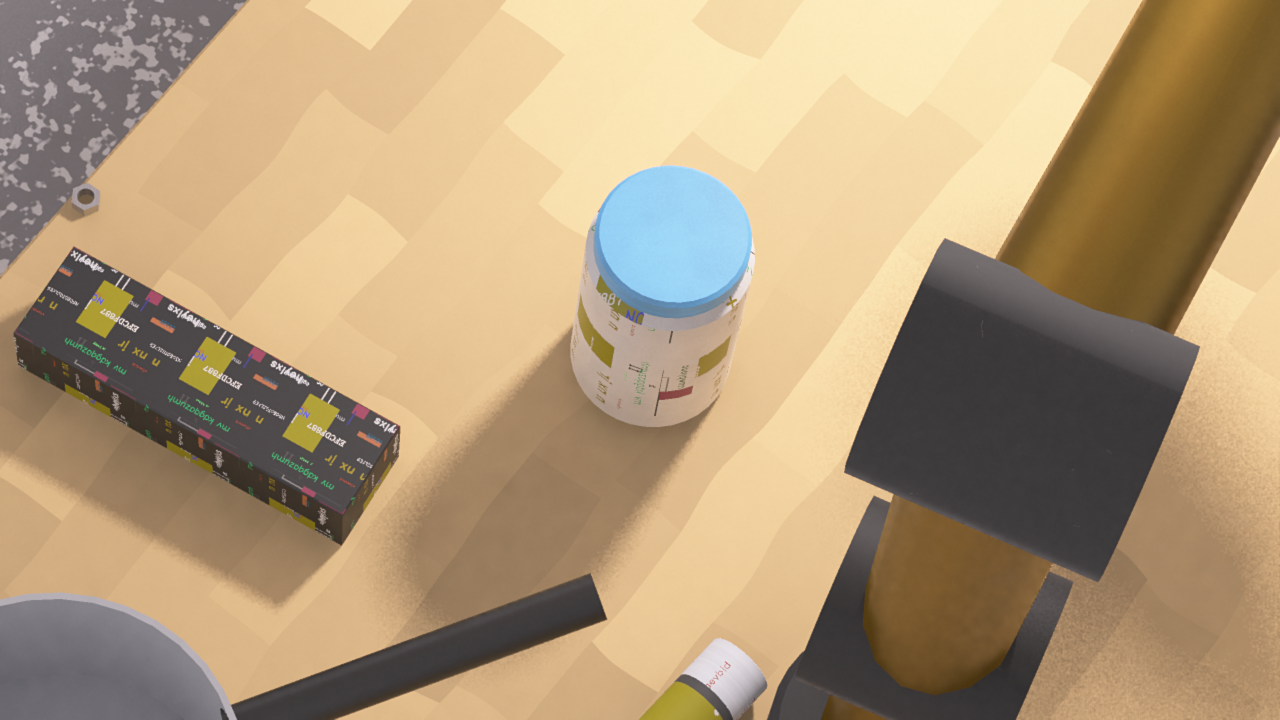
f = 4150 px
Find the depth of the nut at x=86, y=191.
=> 200 centimetres.
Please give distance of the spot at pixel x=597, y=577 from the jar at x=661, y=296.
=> 16 centimetres.
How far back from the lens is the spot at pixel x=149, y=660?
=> 186 centimetres.
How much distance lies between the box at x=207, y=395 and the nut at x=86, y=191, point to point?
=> 14 centimetres.
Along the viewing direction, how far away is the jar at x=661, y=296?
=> 185 centimetres.
